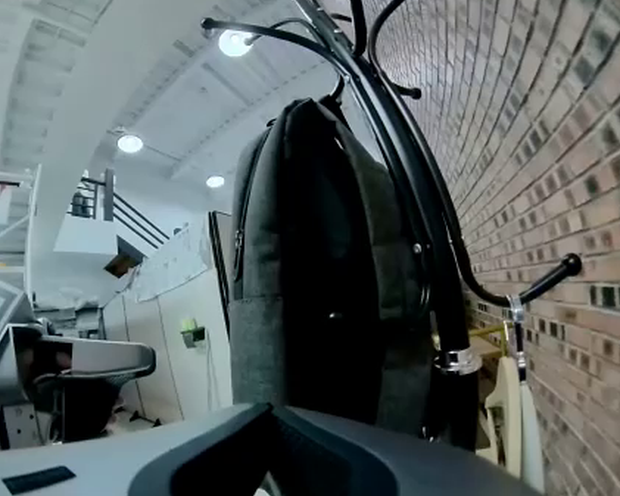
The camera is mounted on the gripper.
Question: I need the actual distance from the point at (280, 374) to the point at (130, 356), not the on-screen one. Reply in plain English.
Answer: Taking depth into account, the point at (280, 374) and the point at (130, 356) are 13.2 centimeters apart.

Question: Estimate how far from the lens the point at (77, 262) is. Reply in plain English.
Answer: In camera coordinates, the point at (77, 262) has a depth of 195.5 centimeters.

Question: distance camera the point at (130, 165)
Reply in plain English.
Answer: The camera's distance to the point at (130, 165) comes out to 349.3 centimeters.

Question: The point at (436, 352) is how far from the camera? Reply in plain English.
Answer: In this image, the depth of the point at (436, 352) is roughly 19.1 centimeters.

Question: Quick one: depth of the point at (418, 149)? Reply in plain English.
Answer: The camera is separated from the point at (418, 149) by 22.5 centimeters.

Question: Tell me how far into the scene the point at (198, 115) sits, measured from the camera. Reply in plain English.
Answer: The point at (198, 115) lies at roughly 355.1 centimeters from the camera.

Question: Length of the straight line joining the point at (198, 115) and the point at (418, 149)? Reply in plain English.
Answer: The straight-line distance between the point at (198, 115) and the point at (418, 149) is 455.1 centimeters.

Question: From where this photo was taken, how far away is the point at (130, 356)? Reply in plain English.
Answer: From the lens, the point at (130, 356) is about 13.6 centimeters away.

